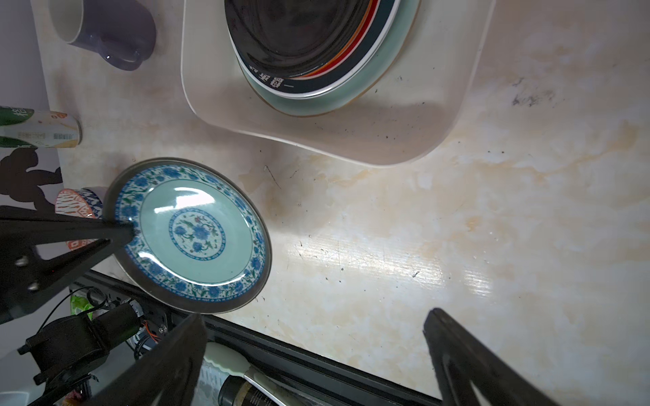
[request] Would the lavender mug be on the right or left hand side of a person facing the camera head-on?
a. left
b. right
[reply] b
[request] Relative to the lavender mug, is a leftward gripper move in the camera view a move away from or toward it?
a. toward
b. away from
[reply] a
